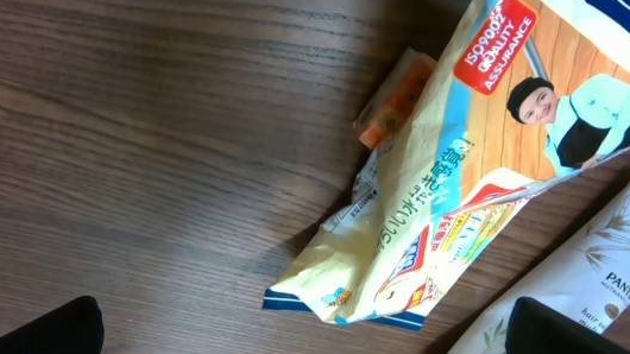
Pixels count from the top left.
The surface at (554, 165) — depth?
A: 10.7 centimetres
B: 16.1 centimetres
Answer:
B: 16.1 centimetres
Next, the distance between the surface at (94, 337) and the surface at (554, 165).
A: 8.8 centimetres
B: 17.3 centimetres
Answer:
B: 17.3 centimetres
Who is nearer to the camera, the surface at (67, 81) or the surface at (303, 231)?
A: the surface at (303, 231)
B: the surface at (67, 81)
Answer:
B: the surface at (67, 81)
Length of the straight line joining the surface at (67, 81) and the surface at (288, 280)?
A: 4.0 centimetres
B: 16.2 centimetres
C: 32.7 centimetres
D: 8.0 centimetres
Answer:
B: 16.2 centimetres
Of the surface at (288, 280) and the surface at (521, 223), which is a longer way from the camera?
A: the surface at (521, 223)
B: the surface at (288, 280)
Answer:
A: the surface at (521, 223)
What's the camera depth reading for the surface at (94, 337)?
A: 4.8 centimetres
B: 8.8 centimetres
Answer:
B: 8.8 centimetres
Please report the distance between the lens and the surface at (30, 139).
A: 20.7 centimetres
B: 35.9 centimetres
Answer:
A: 20.7 centimetres
